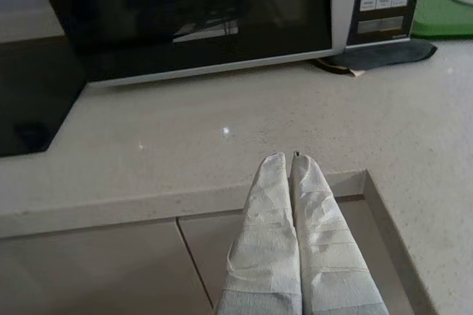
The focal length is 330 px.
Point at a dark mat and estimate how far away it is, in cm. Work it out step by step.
Location: (374, 52)
Edge pixels: (324, 64), (436, 48)
Size in pixels = sqrt((436 - 324)^2 + (64 - 48)^2) = 113 px
Physical size: about 18.2 cm
Distance = focal length * physical size / size in pixels = 330 * 18.2 / 113 = 53.2 cm
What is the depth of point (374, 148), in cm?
36.8
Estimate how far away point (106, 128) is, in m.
0.44
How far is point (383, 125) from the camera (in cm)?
39.7
